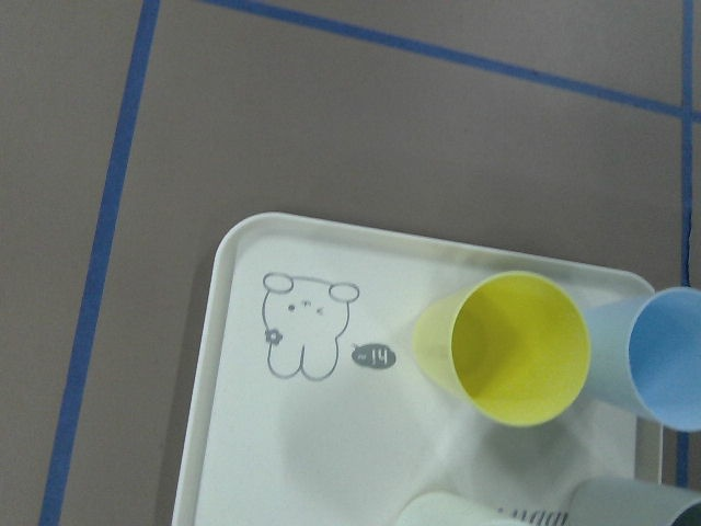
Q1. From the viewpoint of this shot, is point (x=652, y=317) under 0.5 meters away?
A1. Yes.

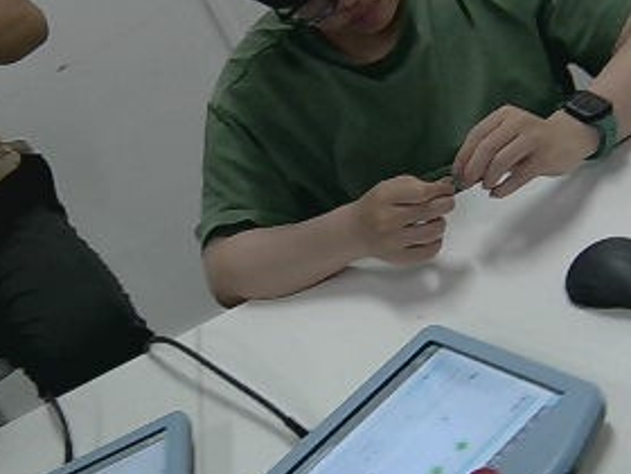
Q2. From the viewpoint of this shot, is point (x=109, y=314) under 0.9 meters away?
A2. No.

